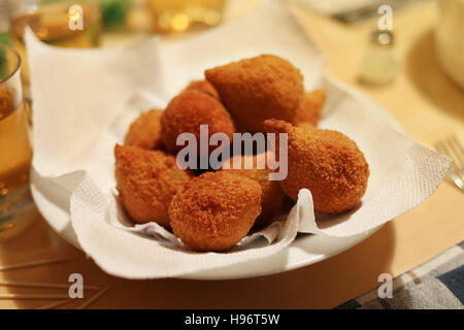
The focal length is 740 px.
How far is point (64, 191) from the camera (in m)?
0.418
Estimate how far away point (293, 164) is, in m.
0.405
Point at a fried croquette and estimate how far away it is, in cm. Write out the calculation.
Location: (323, 167)
Edge pixels: (267, 120), (359, 200)
Size in the image = √((359 - 267)² + (200 - 120)²) = 122 px
Actual size ≈ 6.7 cm
Depth = focal length × actual size / size in the image = 740 × 6.7 / 122 = 40.6 cm
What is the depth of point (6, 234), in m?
0.455
